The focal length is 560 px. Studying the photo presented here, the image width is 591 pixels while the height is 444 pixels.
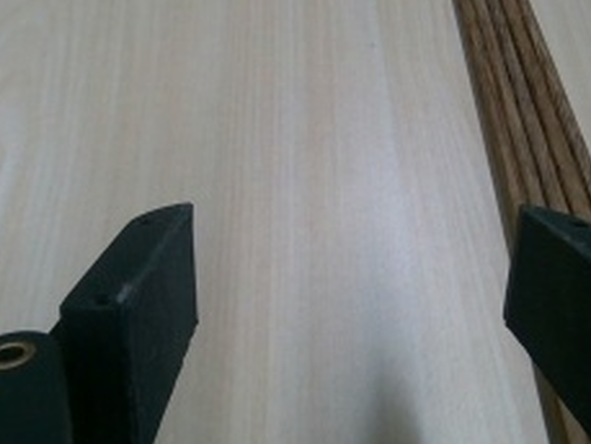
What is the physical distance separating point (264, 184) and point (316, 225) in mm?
21

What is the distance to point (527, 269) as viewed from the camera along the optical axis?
99mm

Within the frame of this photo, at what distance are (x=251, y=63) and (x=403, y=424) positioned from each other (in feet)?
0.42

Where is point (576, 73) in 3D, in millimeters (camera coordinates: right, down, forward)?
(103, -54, 201)

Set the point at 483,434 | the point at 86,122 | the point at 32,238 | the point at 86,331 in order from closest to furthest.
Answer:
1. the point at 86,331
2. the point at 483,434
3. the point at 32,238
4. the point at 86,122

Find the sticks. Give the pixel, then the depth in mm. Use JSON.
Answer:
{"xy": [512, 91], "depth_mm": 189}

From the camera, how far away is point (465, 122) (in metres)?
0.19

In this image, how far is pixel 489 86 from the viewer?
0.623ft

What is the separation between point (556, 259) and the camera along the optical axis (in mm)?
90

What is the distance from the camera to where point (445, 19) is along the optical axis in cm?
21.1

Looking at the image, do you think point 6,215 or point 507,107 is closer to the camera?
point 6,215

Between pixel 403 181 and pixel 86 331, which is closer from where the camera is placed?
pixel 86 331

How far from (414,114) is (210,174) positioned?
7.1 centimetres

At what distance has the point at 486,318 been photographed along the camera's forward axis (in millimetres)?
154

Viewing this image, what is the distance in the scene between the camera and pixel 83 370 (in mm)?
64

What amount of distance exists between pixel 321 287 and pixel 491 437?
5.7cm

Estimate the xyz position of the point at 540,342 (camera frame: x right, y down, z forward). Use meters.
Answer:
(0.042, 0.020, 0.095)

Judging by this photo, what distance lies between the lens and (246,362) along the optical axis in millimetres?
146
